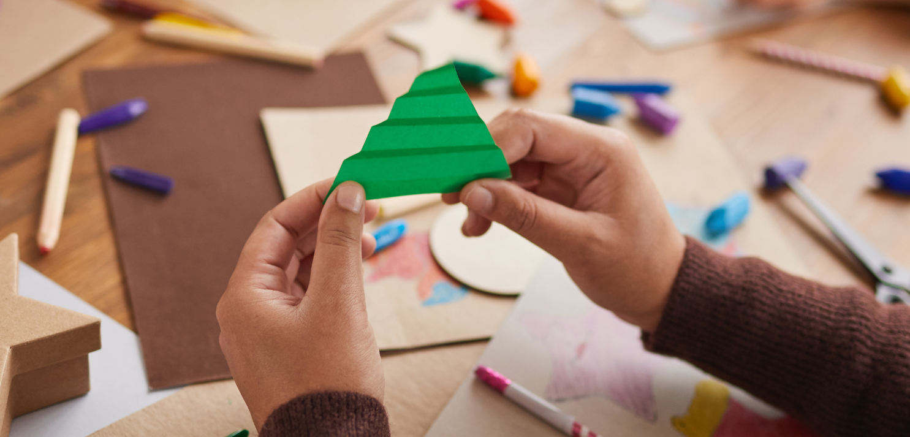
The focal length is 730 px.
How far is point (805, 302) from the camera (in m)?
0.41
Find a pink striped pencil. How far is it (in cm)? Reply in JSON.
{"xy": [819, 61], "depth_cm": 67.3}
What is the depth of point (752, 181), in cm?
56.4
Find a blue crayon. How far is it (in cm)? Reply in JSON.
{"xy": [624, 86], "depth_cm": 60.9}
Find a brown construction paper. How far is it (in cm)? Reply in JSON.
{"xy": [202, 192], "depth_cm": 47.5}
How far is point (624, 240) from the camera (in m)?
0.41
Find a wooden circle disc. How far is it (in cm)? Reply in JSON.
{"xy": [484, 254], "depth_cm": 48.0}
